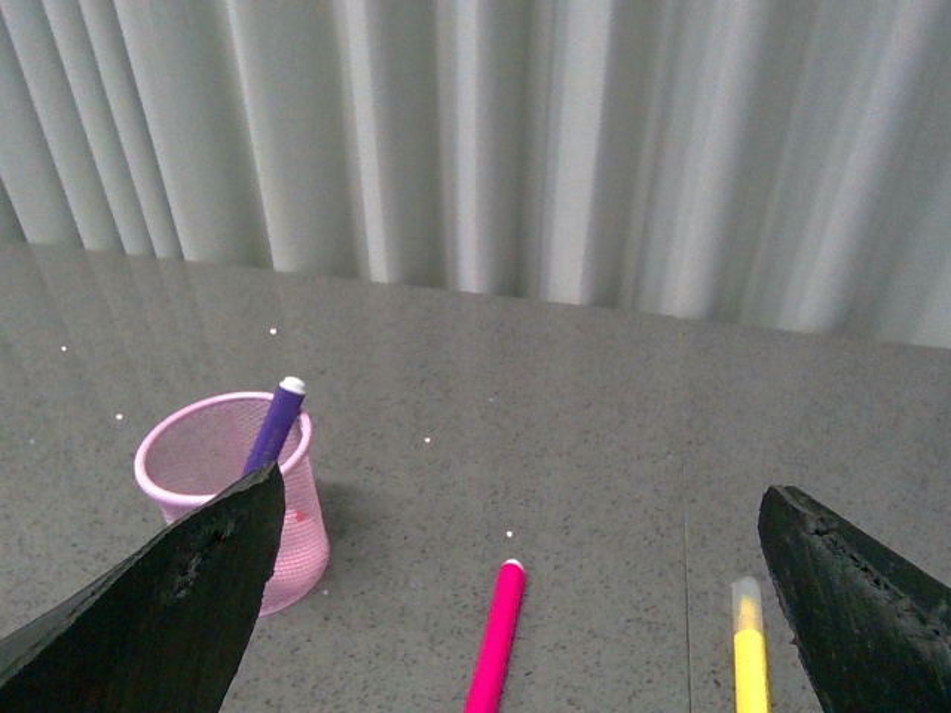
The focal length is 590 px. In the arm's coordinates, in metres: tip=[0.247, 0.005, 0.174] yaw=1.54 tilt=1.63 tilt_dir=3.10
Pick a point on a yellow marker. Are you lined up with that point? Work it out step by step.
Yellow marker: pixel (751, 654)
Where the gripper would land if lowered vertically: below the image
Error right in the image: about 0.127 m
Error up in the image: about 0.120 m
Image right, in the arm's axes = (cos(yaw), sin(yaw)) = (cos(1.54), sin(1.54)) = (0.031, 1.000)
Image up, in the arm's axes = (-sin(yaw), cos(yaw)) = (-1.000, 0.031)
Move = error right * image right + error up * image up = 0.127 * (0.031, 1.000) + 0.120 * (-1.000, 0.031) = (-0.116, 0.131) m
New position = tip + move = (0.247, 0.005) + (-0.116, 0.131) = (0.131, 0.136) m
Distance to move = sqrt((-0.116)^2 + 0.131^2) = 0.175 m
Lined up (within 0.02 m)? 0.175 >= 0.02, so no
